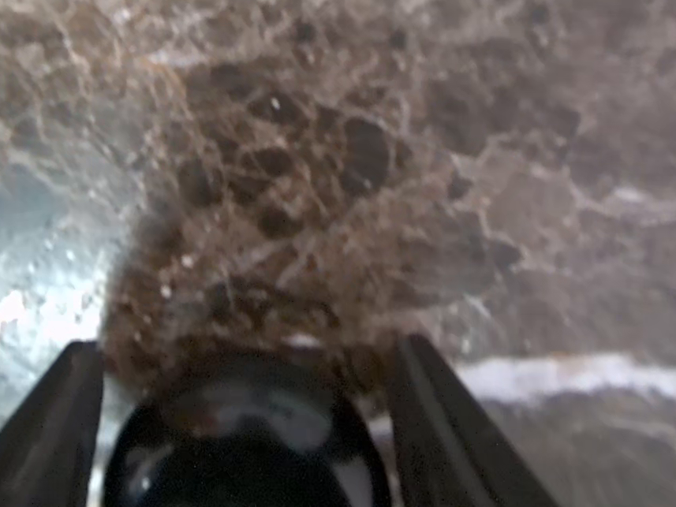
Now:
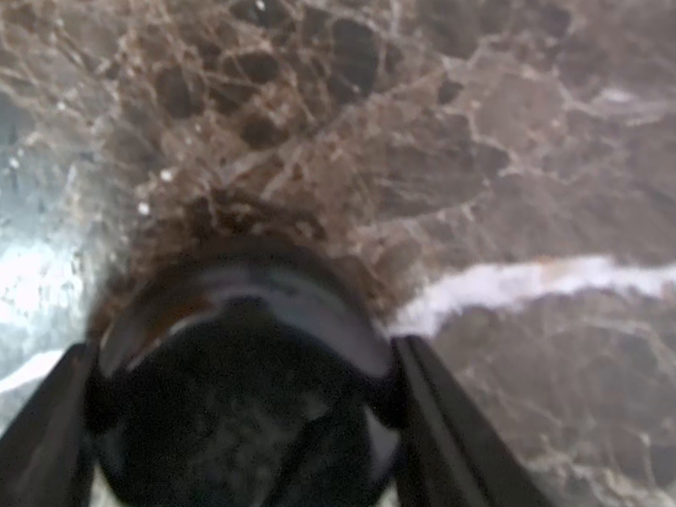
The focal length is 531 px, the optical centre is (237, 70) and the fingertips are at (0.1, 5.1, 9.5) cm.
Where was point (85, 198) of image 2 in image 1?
[112, 280]
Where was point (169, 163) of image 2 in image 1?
[190, 249]
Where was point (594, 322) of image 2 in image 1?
[613, 423]
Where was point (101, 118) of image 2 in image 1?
[128, 206]
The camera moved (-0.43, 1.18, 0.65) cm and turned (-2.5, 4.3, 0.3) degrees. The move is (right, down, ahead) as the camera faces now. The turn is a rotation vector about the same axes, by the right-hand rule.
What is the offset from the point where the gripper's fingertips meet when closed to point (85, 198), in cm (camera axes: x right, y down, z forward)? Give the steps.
Match in image 1: (112, 280)
Lens distortion: small, but non-square pixels can throw off triangulation
Depth by eye ~ 9.5 cm
Right of the camera ~ -2.7 cm
Down from the camera ~ 2.1 cm
Offset = (right, down, depth) - fingertips = (-2.7, 2.1, 9.5) - (0.1, 5.1, 9.5) = (-2.8, -3.0, 0.0) cm
Is that point where the fingertips would close? no
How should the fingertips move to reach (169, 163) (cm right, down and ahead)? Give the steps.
Match in image 1: (190, 249)
Lens distortion: small, but non-square pixels can throw off triangulation
Depth by eye ~ 9.4 cm
Right of the camera = (x - centre x) * depth / focal length = (169 - 237) * 9.4 / 531 = -1.2 cm
Down from the camera = (y - centre y) * depth / focal length = (163 - 70) * 9.4 / 531 = 1.6 cm
Offset = (right, down, depth) - fingertips = (-1.2, 1.6, 9.4) - (0.1, 5.1, 9.5) = (-1.3, -3.5, -0.1) cm
Is that point where the fingertips would close? no
